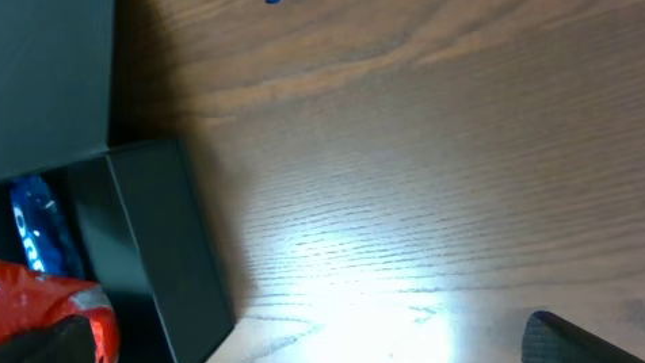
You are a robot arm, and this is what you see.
If this photo were flipped top-to-bottom, on which side of centre would the blue Oreo pack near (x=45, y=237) be: right or left?

left

Ranked by vertical place in the image, with rank 1 nearest the top edge, which of the blue Oreo pack or the lid has the lower-numbered rank?

the lid

Say the lid is blown leftward. Does it drift toward the edge or the middle of the image?

the edge

Would shifting the gripper to the left, as the camera sees it, shrink its sideways misalignment with the blue Oreo pack?

yes

